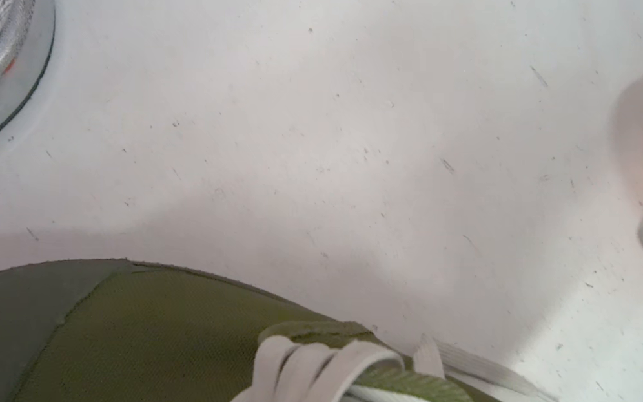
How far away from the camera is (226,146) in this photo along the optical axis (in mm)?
211

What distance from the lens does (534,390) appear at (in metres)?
0.229

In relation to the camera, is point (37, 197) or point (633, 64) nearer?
point (37, 197)

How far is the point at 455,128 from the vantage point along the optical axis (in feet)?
0.871

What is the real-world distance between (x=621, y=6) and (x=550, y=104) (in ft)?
0.441

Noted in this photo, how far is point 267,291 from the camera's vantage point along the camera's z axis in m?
0.183

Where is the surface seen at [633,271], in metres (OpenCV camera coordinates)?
(0.193, 0.042, 0.281)

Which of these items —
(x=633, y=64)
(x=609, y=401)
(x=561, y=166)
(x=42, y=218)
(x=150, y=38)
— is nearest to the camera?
(x=42, y=218)

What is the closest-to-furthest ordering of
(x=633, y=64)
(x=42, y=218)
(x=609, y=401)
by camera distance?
(x=42, y=218)
(x=609, y=401)
(x=633, y=64)

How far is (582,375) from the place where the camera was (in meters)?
0.243

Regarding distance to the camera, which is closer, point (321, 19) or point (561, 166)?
point (321, 19)

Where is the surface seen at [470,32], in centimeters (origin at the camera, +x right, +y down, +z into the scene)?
(9.6, -10.1, 29.5)

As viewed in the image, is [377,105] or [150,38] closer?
[150,38]

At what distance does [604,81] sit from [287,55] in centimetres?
23.5

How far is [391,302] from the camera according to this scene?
0.215 metres

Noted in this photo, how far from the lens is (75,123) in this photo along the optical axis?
18.8 cm

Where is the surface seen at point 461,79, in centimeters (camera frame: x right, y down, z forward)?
(8.5, -6.9, 28.0)

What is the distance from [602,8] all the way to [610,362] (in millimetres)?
249

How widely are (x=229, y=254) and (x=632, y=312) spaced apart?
244mm

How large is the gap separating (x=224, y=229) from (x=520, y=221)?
0.172 m

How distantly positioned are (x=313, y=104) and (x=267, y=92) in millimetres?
25

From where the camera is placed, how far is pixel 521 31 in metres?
0.313

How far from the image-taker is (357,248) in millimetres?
218
